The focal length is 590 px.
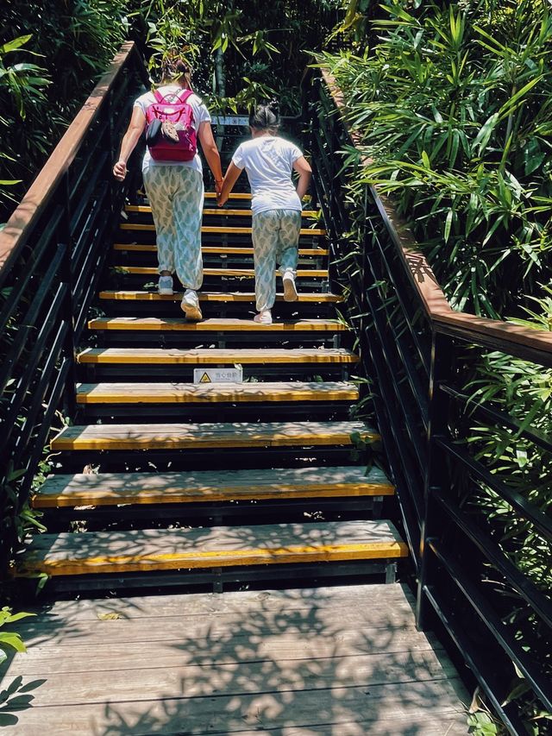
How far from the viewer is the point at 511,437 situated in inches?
64.4

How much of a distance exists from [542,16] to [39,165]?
2.55 m

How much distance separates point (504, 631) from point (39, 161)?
3133 mm

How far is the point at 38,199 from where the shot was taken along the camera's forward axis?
7.72ft

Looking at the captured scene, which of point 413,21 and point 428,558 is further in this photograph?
point 413,21

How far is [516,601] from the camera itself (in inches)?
76.1

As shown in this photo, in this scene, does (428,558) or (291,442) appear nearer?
(428,558)

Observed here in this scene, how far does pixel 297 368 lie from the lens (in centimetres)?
323

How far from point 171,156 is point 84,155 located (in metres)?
0.52

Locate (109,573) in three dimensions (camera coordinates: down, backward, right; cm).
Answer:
(76, -217, -61)

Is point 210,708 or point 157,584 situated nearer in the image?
point 210,708

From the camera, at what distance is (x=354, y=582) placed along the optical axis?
7.66 feet

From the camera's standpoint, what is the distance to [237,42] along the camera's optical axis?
21.4 ft

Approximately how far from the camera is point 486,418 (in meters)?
2.01

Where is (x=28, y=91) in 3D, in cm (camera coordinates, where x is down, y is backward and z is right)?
(-136, -290, -122)

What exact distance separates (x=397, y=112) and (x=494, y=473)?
143 centimetres

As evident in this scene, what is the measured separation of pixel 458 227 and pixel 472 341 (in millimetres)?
719

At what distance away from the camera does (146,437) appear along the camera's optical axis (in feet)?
8.71

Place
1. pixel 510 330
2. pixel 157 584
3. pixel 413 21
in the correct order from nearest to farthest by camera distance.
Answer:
1. pixel 510 330
2. pixel 157 584
3. pixel 413 21

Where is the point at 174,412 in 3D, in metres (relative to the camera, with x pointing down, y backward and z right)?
(0.22, -2.89, -0.50)

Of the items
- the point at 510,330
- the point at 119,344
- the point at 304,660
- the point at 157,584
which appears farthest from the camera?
the point at 119,344

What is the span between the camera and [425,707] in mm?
1688

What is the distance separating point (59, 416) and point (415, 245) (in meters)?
1.82
